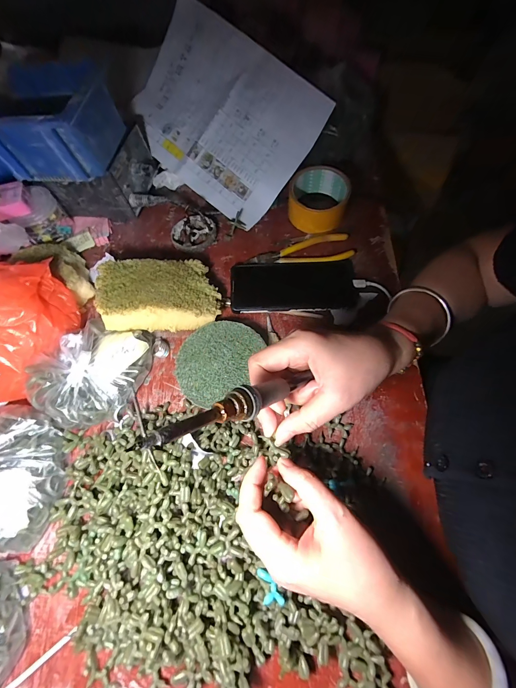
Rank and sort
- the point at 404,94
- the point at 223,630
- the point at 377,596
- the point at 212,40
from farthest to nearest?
the point at 404,94 → the point at 212,40 → the point at 223,630 → the point at 377,596

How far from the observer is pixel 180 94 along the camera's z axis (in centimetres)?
48.5

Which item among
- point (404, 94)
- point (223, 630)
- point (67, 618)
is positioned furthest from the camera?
point (404, 94)

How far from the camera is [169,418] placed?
33.2 centimetres

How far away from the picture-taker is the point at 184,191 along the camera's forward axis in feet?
1.65

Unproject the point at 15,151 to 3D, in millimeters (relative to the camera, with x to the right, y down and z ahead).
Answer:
(-308, -244, 369)

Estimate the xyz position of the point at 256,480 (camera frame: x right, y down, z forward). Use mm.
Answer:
(-2, 109, 229)

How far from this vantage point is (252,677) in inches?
9.57

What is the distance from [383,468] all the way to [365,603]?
139mm

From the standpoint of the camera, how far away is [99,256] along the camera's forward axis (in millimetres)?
448

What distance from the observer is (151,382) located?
1.188ft

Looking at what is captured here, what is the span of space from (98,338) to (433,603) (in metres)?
0.40

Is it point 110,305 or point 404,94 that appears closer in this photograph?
point 110,305

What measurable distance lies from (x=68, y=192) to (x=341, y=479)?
0.54 m

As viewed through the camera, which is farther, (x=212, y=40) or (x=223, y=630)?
(x=212, y=40)

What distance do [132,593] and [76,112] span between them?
49.9cm

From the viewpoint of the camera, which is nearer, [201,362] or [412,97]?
[201,362]

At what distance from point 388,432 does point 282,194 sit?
1.256 feet

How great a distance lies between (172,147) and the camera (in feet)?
1.57

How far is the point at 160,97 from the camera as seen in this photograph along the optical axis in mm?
492

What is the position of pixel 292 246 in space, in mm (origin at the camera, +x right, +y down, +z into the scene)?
(51, -143, 432)

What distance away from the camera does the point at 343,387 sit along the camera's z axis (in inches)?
8.78

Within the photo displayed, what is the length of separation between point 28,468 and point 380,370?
345 millimetres
